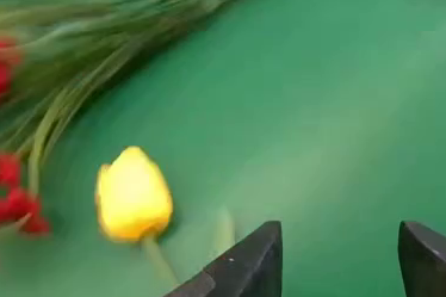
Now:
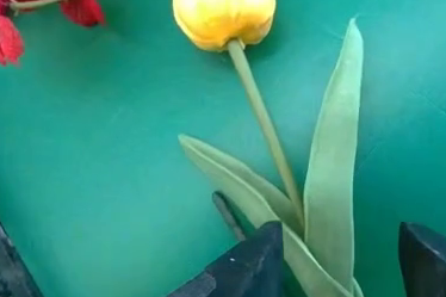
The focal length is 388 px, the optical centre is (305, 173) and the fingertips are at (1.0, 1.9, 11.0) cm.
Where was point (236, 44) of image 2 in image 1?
[147, 235]
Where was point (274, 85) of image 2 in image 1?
[176, 255]
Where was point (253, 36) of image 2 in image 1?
[159, 228]
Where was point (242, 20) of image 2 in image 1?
[151, 220]
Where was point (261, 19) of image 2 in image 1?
[164, 218]
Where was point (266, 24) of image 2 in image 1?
[167, 220]
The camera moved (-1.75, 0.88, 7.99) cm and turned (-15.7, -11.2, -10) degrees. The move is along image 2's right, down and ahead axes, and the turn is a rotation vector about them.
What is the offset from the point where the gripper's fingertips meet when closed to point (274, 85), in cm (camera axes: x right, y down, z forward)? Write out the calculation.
Same point in image 1: (176, 255)
Lens distortion: small
With the camera's turn undone = (176, 255) rotated by (15.7, 11.2, 10) degrees = (255, 131)
Disparity in y = 131 - 85 = 46 px
Pixels from centre = 131 - 173 = -42 px
Depth = (focal length × move down - pixels from centre × move ahead) / disparity = (388 × 0.88 - (-42) × 7.99) / 46 = (341.44 - (-335.58)) / 46 = 677.02 / 46 = 14.7 cm
Right of the camera = (x - centre x) × depth / focal length = (274 - 305) × 14.7 / 388 = -1.2 cm
Down from the camera = (y - centre y) × depth / focal length = (85 - 173) × 14.7 / 388 = -3.3 cm
From the fingertips = (right, down, depth) - fingertips = (-1.2, -3.3, 14.7) - (1.0, 1.9, 11.0) = (-2.2, -5.2, 3.7) cm
Between the fingers? no
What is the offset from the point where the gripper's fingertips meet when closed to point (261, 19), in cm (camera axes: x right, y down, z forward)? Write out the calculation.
Same point in image 1: (164, 218)
Lens distortion: small
With the camera's turn undone = (164, 218) rotated by (15.7, 11.2, 10) degrees = (248, 94)
Disparity in y = 94 - 19 = 75 px
Pixels from centre = 94 - 173 = -79 px
Depth = (focal length × move down - pixels from centre × move ahead) / disparity = (388 × 0.88 - (-79) × 7.99) / 75 = (341.44 - (-631.21)) / 75 = 972.65 / 75 = 13.0 cm
Right of the camera = (x - centre x) × depth / focal length = (261 - 305) × 13.0 / 388 = -1.5 cm
Down from the camera = (y - centre y) × depth / focal length = (19 - 173) × 13.0 / 388 = -5.2 cm
From the fingertips = (right, down, depth) - fingertips = (-1.5, -5.2, 13.0) - (1.0, 1.9, 11.0) = (-2.5, -7.1, 2.0) cm
Between the fingers? no
